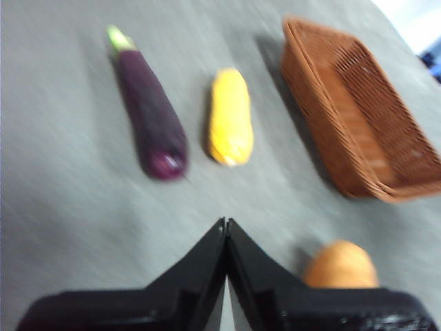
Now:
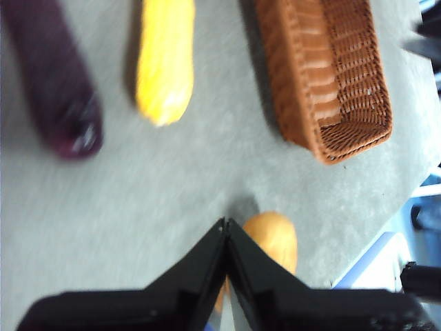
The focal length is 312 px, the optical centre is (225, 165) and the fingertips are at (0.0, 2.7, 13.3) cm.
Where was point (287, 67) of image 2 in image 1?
[330, 129]
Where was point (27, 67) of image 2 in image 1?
[138, 117]
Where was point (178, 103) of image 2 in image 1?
[244, 147]
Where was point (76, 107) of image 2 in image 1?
[171, 140]
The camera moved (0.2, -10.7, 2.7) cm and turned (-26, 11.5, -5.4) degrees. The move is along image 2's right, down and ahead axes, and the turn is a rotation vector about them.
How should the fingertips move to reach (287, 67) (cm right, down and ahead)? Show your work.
Match in image 1: (330, 129)
Lens distortion: small
Corrected for the turn = (330, 129) rotated by (26, -11.5, 5.4) degrees = (285, -19)
Parallax in y = -19 − 67 = -86 px
Pixels from centre = -19 − 165 = -184 px
Depth = (focal length × move down − pixels from centre × move ahead) ÷ parallax = (312 × (-10.7) − (-184) × 2.7) ÷ (-86) = (-3338.4 − (-496.8)) ÷ (-86) = -2841.6 ÷ (-86) = 33.0 cm
Right of the camera = (x − centre x) × depth ÷ focal length = (287 − 225) × 33.0 ÷ 312 = 6.6 cm
Down from the camera = (y − centre y) × depth ÷ focal length = (67 − 165) × 33.0 ÷ 312 = -10.4 cm
From the fingertips = (right, down, depth) − fingertips = (6.6, -10.4, 33.0) − (0.0, 2.7, 13.3) = (6.6, -13.1, 19.7) cm
Between the fingers? no
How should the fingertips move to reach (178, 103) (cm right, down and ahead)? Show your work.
Match in image 1: (244, 147)
Lens distortion: small
Corrected for the turn = (244, 147) rotated by (26, -11.5, 5.4) degrees = (188, -12)
Parallax in y = -12 − 103 = -115 px
Pixels from centre = -12 − 165 = -177 px
Depth = (focal length × move down − pixels from centre × move ahead) ÷ parallax = (312 × (-10.7) − (-177) × 2.7) ÷ (-115) = (-3338.4 − (-477.9)) ÷ (-115) = -2860.5 ÷ (-115) = 24.9 cm
Right of the camera = (x − centre x) × depth ÷ focal length = (178 − 225) × 24.9 ÷ 312 = -3.8 cm
Down from the camera = (y − centre y) × depth ÷ focal length = (103 − 165) × 24.9 ÷ 312 = -4.9 cm
From the fingertips = (right, down, depth) − fingertips = (-3.8, -4.9, 24.9) − (0.0, 2.7, 13.3) = (-3.8, -7.6, 11.6) cm
Between the fingers? no
